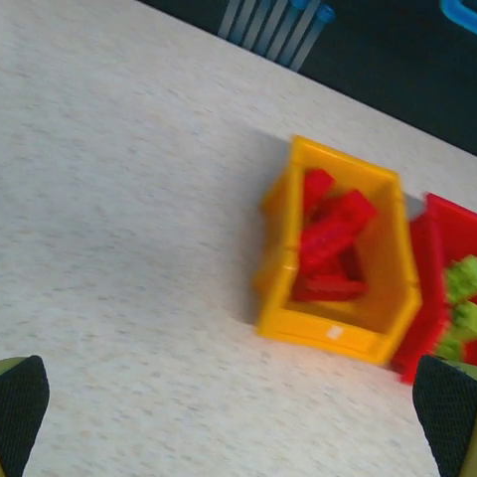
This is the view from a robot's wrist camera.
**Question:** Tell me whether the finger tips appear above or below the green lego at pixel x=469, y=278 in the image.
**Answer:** The finger tips appear below the green lego at pixel x=469, y=278 in the image.

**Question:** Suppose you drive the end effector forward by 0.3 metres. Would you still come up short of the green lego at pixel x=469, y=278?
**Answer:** no

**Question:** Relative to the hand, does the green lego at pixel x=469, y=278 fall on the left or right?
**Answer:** From what I can see, right.

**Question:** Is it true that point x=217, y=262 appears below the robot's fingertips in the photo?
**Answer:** No.

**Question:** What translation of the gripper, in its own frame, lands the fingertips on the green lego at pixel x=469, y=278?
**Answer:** The gripper should go 0.232 metres to the right, 0.133 metres down and 0.252 metres forward.

